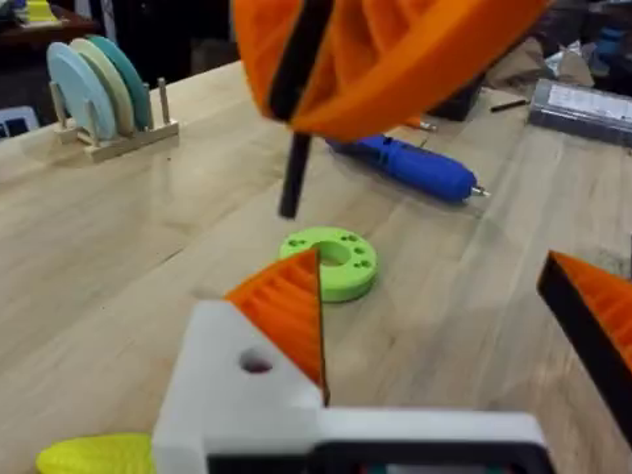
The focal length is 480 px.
**Quick one: depth of the spot at pixel column 348, row 425?**
It's 4.2 inches away.

**Estimate the distance that separates the holder seen at column 133, row 142 and the spot at pixel column 383, row 436.**
Roughly 22.4 inches.

**Which lies at the greater depth: the spot at pixel column 340, row 229 or the spot at pixel column 319, row 192?**
The spot at pixel column 319, row 192, I'd say.

**Range to the holder seen at column 133, row 142?**
The camera is 23.5 inches from the holder seen at column 133, row 142.

**Tell which is farther away: the spot at pixel column 303, row 200 or the spot at pixel column 383, row 436.**
The spot at pixel column 303, row 200, by depth.

